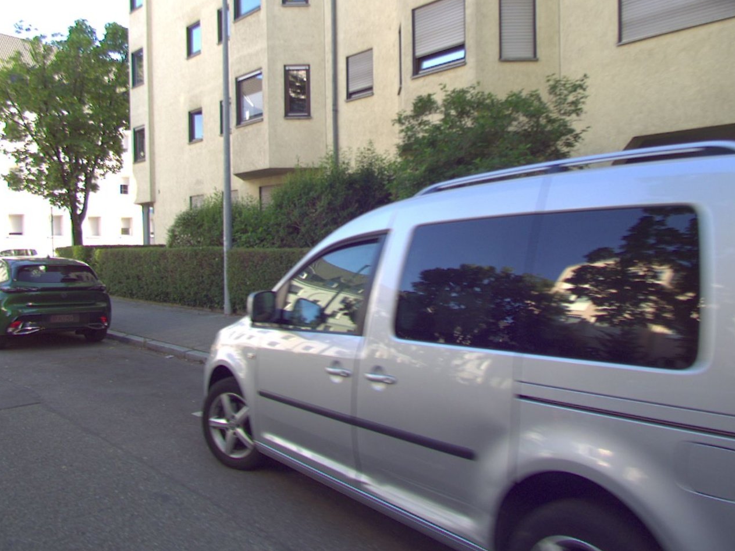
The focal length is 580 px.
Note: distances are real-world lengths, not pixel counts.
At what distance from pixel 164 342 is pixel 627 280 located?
27.9ft

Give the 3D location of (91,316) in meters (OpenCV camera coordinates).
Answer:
(-4.42, 0.63, 9.18)

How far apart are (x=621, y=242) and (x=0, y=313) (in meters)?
9.15

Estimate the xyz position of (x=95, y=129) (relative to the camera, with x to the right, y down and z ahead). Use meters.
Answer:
(-10.51, -5.49, 21.86)

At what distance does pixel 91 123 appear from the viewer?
2227 cm

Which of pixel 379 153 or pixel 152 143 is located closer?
pixel 379 153

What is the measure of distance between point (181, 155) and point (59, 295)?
1108 cm

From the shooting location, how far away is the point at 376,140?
13.0 m

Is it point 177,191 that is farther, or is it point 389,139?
point 177,191

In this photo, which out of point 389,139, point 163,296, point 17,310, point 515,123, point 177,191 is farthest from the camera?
point 177,191

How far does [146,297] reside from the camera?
47.1ft

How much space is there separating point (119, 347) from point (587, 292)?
9.04 meters

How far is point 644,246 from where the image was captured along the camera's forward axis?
1.95 meters

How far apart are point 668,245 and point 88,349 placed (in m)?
9.40

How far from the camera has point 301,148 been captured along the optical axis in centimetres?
1411

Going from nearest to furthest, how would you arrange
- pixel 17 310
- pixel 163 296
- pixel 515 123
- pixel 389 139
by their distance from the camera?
pixel 515 123
pixel 17 310
pixel 389 139
pixel 163 296

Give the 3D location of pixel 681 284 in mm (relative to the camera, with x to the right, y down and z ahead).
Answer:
(1013, 28, 1914)

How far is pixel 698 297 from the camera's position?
185 cm

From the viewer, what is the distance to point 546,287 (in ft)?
8.28

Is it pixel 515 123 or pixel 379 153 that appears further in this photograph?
pixel 379 153

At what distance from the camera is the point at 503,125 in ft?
25.9

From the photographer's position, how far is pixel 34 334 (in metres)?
8.67

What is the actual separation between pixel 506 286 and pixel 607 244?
65 centimetres
